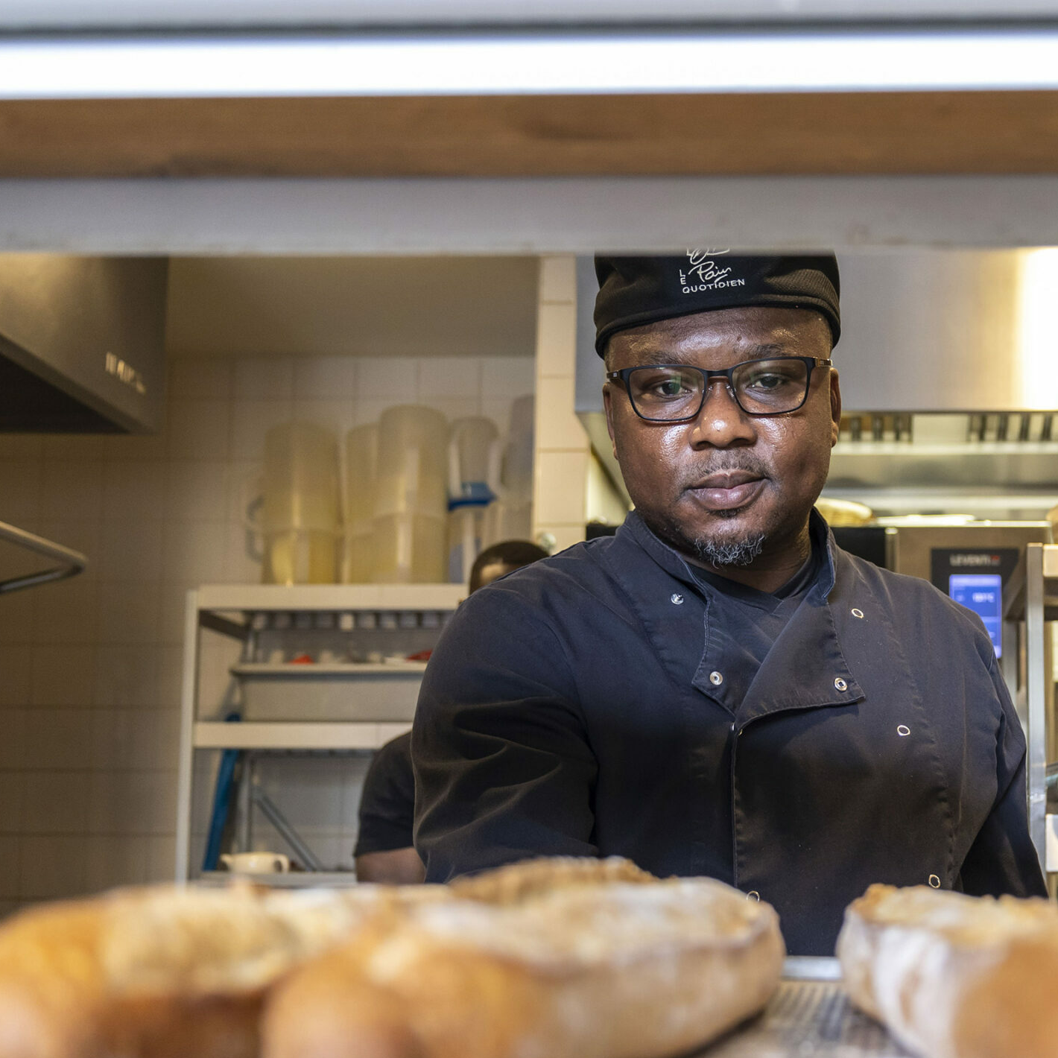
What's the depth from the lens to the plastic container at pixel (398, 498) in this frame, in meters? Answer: 3.150 m.
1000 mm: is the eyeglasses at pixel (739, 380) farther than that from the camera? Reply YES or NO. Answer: YES.
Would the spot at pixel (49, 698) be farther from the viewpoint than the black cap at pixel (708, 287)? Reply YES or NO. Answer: YES.
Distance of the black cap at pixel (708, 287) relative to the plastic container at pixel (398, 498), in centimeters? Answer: 183.5 cm.
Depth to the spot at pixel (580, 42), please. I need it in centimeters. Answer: 85.3 cm.
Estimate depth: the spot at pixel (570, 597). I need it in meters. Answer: 1.424 m.
